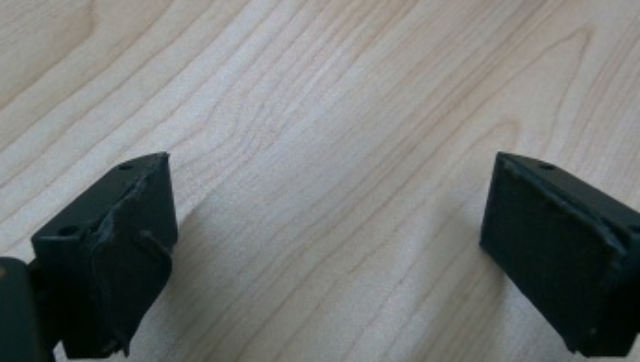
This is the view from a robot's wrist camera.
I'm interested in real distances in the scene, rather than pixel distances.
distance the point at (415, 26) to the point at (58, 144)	11.4 centimeters
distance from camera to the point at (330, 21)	13.2 centimeters
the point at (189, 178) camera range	10.5 centimeters
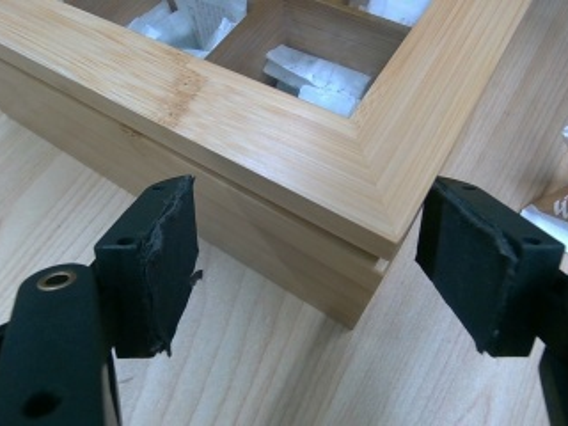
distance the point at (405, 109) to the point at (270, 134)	3.6 centimeters
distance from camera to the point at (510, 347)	7.9 centimeters
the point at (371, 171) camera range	9.3 centimeters
